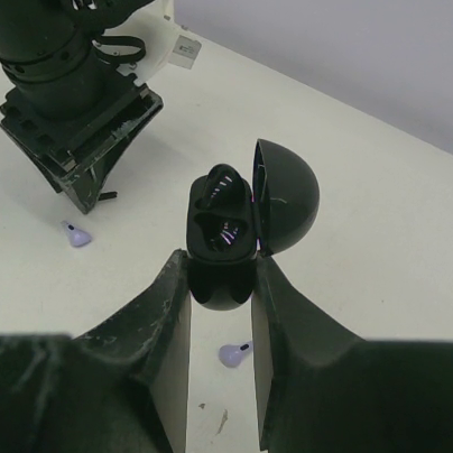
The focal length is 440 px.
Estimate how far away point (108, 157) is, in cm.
35.4
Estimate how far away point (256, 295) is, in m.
0.133
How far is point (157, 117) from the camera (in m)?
0.520
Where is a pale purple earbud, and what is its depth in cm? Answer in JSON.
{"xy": [77, 237], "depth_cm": 35.6}
